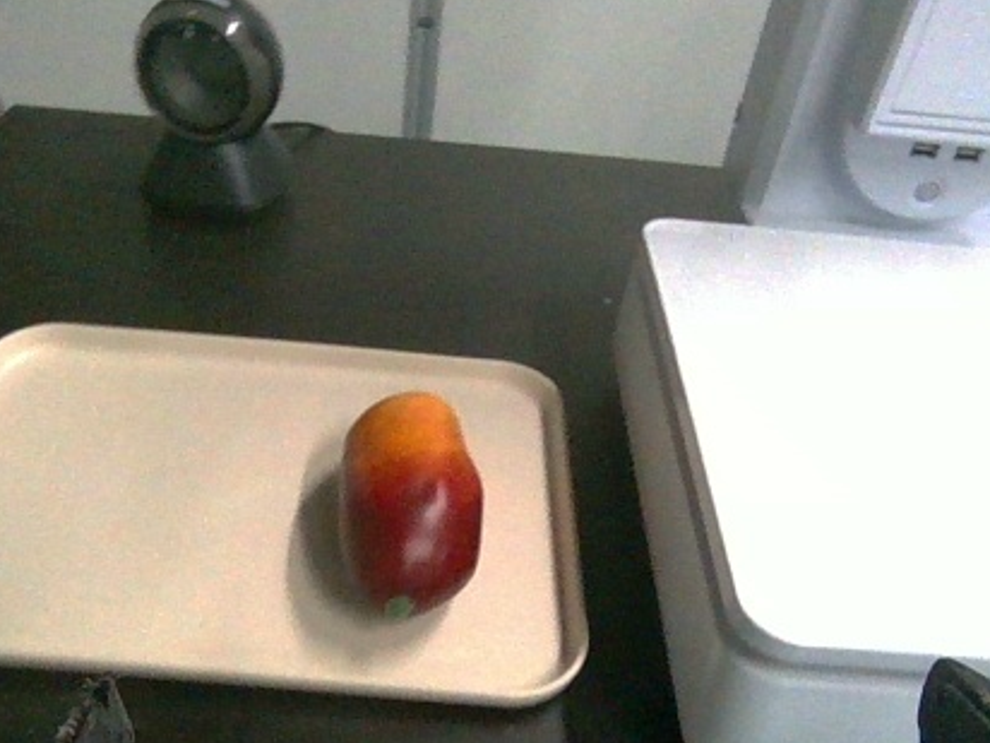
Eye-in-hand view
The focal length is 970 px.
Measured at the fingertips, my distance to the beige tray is 37 cm.
